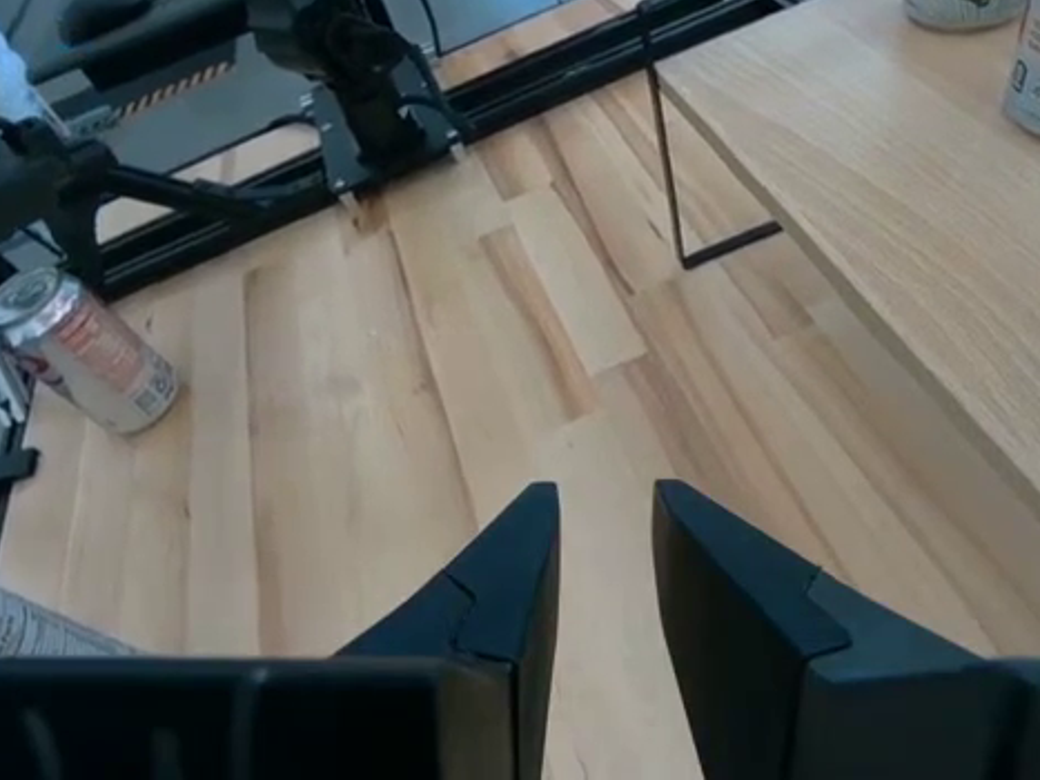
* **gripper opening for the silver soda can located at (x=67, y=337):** 6.7 cm.
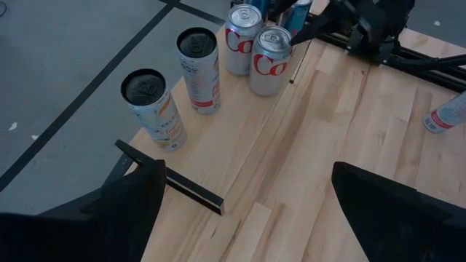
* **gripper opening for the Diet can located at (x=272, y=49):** 5.9 cm.
